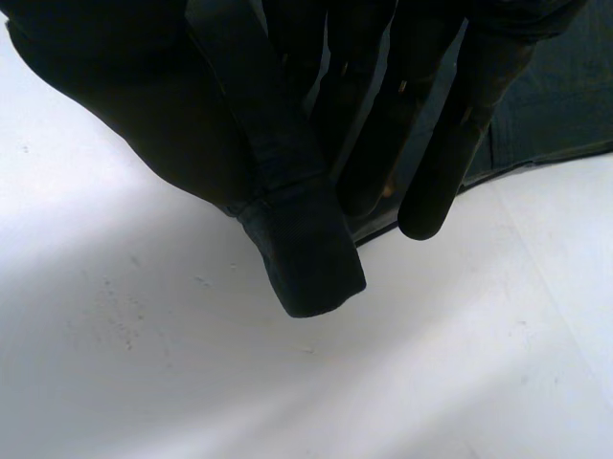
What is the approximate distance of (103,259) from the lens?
167 mm

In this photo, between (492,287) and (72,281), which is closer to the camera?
(72,281)

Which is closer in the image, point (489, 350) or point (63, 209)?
point (63, 209)

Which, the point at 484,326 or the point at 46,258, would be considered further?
the point at 484,326

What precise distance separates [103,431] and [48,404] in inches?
0.95

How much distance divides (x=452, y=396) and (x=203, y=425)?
5.20 inches

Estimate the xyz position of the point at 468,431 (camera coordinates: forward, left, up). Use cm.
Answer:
(20.2, -9.0, -11.1)

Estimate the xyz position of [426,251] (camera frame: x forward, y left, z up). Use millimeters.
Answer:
(225, -74, -15)

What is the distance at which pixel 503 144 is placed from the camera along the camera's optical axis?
256mm

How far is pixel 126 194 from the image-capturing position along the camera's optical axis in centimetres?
17.6

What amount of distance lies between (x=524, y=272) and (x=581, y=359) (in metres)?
0.07

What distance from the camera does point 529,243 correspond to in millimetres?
254

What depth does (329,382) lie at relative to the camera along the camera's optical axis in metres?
0.18

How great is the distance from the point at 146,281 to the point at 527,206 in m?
0.25

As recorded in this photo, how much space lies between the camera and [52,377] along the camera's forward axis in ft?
0.49

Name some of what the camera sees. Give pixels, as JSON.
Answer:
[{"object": "hem", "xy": [298, 257]}]

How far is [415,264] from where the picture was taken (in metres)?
0.22

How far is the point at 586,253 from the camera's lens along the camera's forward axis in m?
0.27
